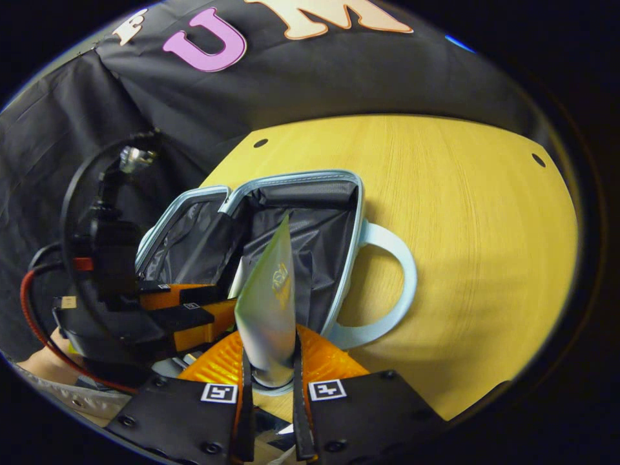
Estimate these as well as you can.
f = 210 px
**Does the suitcase at pixel (301, 177) fall at a range of less than 600 millimeters from the camera?**
Yes.

**What distance separates point (242, 143) from the camera? I need it in mm. Number only.**
714

**From where the camera sits, does point (214, 127) lie nearer than point (442, 259)?**
No.

**Which is the more faraway one, point (238, 355) or point (275, 156)?**
point (275, 156)

**Which one is farther, camera-wise: point (338, 265) or point (371, 180)?**
point (371, 180)

**What's the straight distance from point (371, 180) over to the suitcase at pixel (301, 177)? I need it in mm. Number only.**
151

**How far apart, point to point, are point (242, 143) and point (238, 355)? I need it in mm. Number only.**
814

